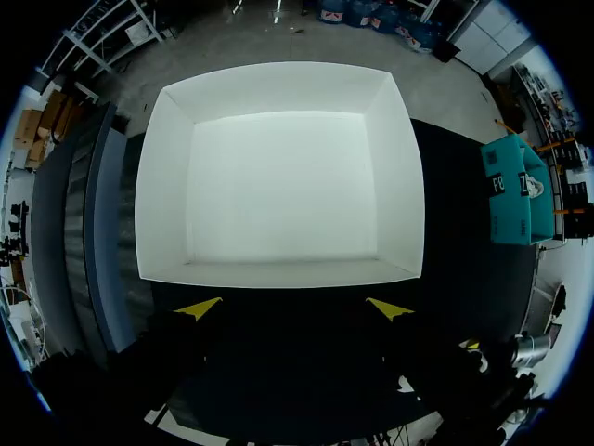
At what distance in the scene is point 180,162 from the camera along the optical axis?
0.32 meters

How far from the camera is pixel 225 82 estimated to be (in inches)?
9.39

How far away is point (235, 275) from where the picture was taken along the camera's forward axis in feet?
0.84

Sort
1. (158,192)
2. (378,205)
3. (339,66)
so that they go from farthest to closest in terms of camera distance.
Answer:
(378,205)
(158,192)
(339,66)

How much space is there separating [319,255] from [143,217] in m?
0.30

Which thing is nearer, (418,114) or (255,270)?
(255,270)

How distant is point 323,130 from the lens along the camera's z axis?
346mm

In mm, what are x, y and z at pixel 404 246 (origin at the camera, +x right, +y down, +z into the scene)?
(157, 27, 250)

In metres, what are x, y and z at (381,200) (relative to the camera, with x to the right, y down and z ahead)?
(0.153, -0.049, 0.320)

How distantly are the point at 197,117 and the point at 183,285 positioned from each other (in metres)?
0.35

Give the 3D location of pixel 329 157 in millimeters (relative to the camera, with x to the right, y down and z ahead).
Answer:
(63, -132, 347)

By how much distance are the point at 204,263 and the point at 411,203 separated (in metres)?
0.36

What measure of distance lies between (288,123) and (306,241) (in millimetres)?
231

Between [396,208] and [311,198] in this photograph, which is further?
[311,198]

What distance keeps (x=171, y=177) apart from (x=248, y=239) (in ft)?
0.60

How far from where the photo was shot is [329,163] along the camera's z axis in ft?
1.14

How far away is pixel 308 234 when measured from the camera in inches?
13.65

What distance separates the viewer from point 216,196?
34.6 centimetres

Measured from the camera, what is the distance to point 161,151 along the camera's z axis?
251 mm

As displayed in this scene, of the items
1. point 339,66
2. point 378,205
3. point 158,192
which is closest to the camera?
point 339,66

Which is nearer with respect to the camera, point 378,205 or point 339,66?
point 339,66

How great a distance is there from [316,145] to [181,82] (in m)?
0.28

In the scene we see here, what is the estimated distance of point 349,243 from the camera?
0.35 metres
